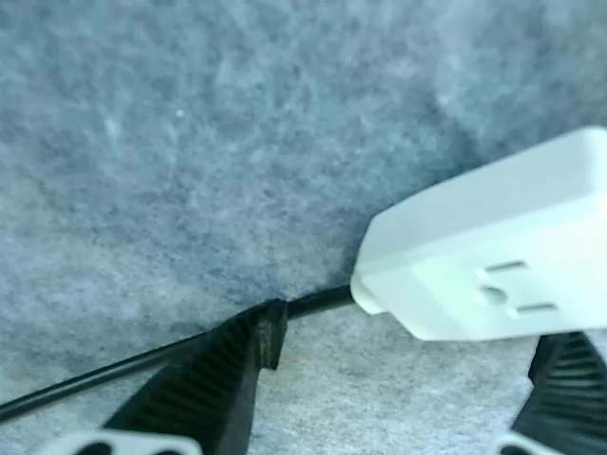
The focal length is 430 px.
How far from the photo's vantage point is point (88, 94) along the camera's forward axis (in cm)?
8.0

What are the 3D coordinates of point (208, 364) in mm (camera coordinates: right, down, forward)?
(-22, 29, 90)

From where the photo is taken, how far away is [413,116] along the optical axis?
76 millimetres

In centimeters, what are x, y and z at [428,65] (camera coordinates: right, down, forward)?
(1.9, -2.7, 7.1)

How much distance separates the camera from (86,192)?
0.093 meters

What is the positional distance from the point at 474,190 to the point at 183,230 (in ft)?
0.205

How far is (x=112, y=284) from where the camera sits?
4.33 inches

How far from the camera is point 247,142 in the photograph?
8.2 centimetres

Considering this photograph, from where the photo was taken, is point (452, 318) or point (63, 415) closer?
point (452, 318)

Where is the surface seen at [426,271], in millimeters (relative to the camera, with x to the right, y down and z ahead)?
(19, 7, 73)

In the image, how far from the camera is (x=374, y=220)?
8.8 centimetres

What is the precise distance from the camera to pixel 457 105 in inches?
2.93

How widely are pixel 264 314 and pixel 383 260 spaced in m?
0.037

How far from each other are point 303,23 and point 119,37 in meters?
0.032

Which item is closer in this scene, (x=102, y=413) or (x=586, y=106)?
(x=586, y=106)

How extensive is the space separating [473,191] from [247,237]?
50mm

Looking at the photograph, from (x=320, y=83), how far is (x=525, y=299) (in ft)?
0.164

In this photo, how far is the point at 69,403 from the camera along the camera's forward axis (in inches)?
5.66

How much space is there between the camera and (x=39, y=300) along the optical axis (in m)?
0.116

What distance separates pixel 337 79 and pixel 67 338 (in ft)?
0.355

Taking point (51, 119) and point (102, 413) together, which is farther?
point (102, 413)
